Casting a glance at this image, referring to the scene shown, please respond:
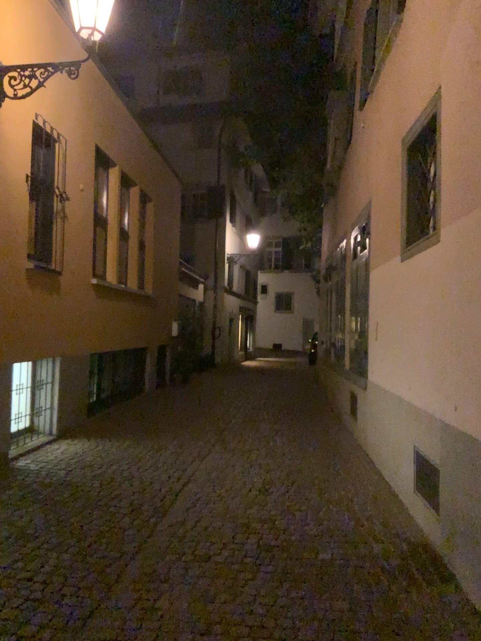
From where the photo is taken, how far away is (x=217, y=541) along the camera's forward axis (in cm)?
375

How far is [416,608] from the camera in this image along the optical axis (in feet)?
9.39

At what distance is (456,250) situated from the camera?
3.32 metres

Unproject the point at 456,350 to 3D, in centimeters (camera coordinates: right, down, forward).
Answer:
(131, 22, 326)

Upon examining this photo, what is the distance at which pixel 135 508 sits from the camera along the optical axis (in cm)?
434

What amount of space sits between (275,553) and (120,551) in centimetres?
103

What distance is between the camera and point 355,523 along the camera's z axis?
13.3 feet

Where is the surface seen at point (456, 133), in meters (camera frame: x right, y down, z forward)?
(1.38, -1.16, 3.43)

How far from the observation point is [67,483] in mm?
4812

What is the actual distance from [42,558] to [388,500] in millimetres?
2784

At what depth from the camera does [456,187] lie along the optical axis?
341 cm

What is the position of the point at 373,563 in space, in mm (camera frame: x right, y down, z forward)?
(845, 1580, 3391)

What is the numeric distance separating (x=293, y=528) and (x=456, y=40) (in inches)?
138

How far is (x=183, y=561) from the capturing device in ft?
11.3

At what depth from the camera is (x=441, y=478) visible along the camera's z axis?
3.55 meters
